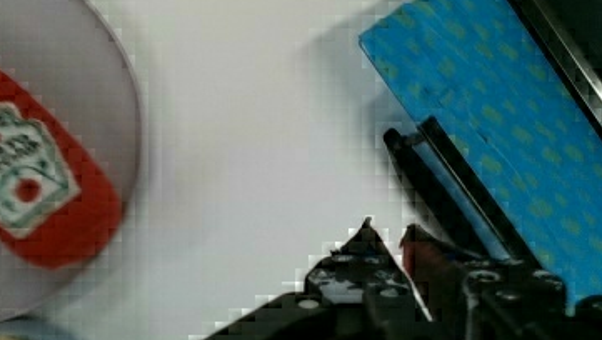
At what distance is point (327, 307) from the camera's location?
0.110 meters

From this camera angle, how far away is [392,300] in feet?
0.359

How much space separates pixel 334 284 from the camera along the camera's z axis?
11.8 cm

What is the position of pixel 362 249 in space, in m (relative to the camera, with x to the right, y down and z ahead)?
(0.017, 0.022, 0.143)

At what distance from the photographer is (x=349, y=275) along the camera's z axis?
122 millimetres

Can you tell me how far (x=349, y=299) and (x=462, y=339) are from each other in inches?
1.53

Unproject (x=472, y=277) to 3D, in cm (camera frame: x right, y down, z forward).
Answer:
(4.2, 2.6, 12.7)

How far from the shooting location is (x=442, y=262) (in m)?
0.144

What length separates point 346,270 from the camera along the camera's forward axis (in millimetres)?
127

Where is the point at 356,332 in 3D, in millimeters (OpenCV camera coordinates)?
(11, 31, 100)

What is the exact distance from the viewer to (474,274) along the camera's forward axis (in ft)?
0.424

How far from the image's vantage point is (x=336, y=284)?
0.387ft

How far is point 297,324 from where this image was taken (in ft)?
0.332
